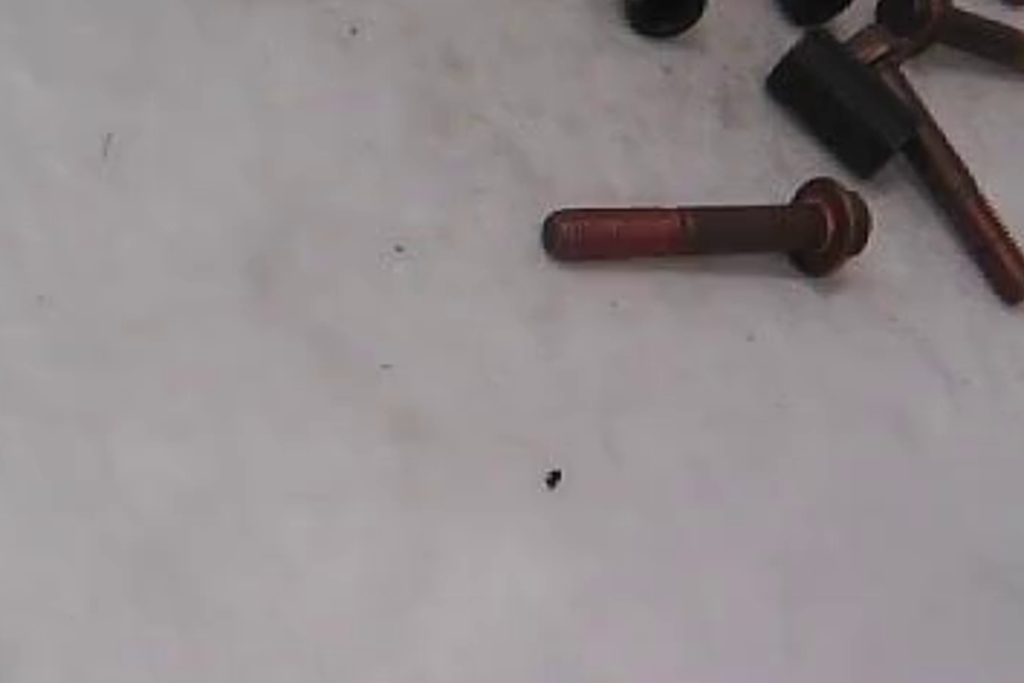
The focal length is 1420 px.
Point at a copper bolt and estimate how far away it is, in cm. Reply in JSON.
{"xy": [875, 47], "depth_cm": 33.0}
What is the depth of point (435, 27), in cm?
28.4
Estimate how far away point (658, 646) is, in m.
0.229
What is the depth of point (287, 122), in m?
0.252
